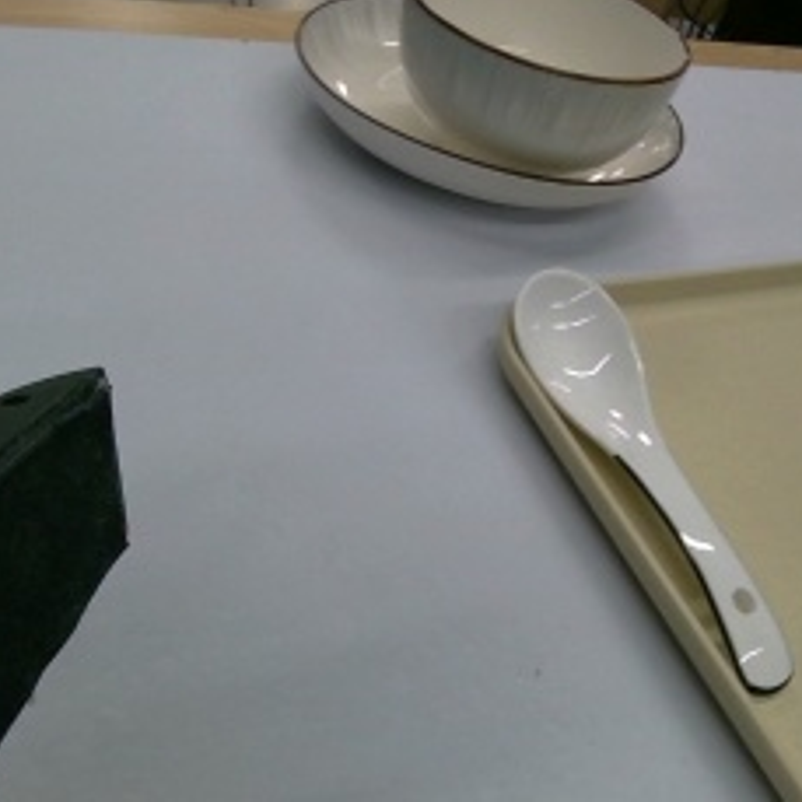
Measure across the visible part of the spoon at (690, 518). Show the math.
Actual size ≈ 13.2 cm
Edges: (536, 278), (790, 673)
Size in pixels = sqrt((790 - 536)^2 + (673 - 278)^2) = 470 px
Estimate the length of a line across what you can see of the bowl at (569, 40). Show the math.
Actual size ≈ 10.3 cm
Edges: (402, 7), (657, 116)
Size in pixels = sqrt((657 - 402)^2 + (116 - 7)^2) = 277 px
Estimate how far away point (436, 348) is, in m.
0.251
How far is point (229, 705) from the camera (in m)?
0.159
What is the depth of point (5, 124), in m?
0.293
